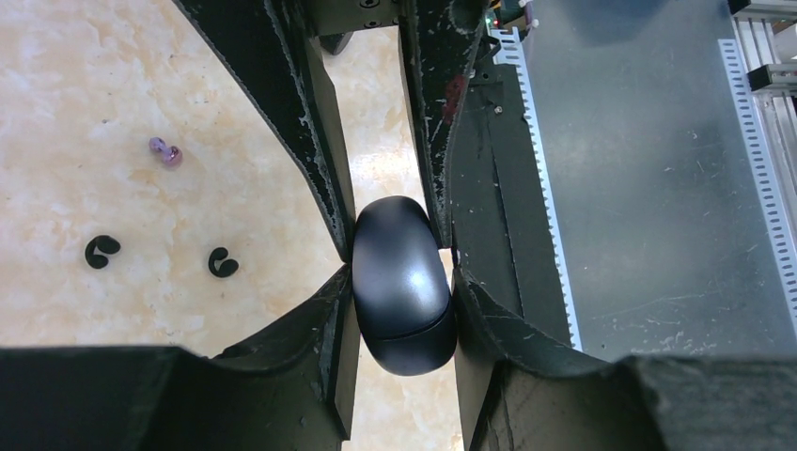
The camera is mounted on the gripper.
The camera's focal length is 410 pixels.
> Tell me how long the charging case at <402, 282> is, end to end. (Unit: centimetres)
Roughly 5.6 cm
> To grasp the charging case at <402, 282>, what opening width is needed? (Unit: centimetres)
Roughly 2.6 cm
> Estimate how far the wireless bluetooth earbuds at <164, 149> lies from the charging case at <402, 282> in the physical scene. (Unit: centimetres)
Roughly 32.2 cm
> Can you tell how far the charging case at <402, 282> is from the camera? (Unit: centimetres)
Roughly 10.7 cm
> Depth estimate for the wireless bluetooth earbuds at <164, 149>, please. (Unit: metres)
Roughly 0.343 m
